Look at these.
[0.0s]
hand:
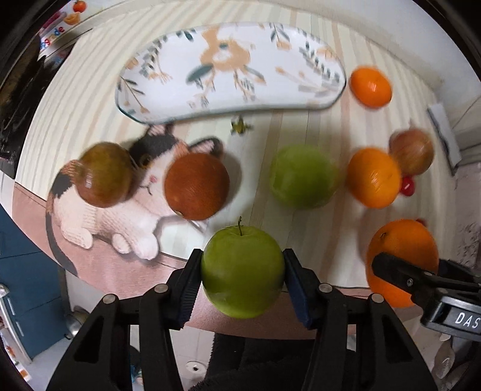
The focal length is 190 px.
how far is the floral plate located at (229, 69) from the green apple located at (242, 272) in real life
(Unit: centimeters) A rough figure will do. Approximately 20cm.
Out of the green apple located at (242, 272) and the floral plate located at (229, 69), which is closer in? The green apple is nearer the lens.
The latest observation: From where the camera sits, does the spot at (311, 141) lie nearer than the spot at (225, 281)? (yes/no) no
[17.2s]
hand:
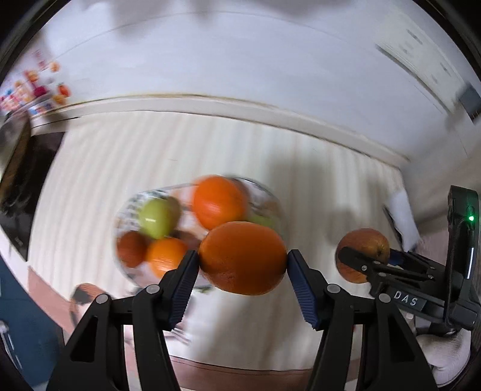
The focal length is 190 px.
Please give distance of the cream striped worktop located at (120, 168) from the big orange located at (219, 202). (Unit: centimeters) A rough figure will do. Approximately 24cm.
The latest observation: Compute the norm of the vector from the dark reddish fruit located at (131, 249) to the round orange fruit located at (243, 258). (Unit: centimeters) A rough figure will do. 19cm
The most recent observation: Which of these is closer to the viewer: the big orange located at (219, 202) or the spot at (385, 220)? The big orange located at (219, 202) is closer to the camera.
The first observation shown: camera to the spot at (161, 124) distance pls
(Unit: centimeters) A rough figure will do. Looks like 16cm.
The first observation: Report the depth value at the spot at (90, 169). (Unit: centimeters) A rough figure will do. 11cm or so.
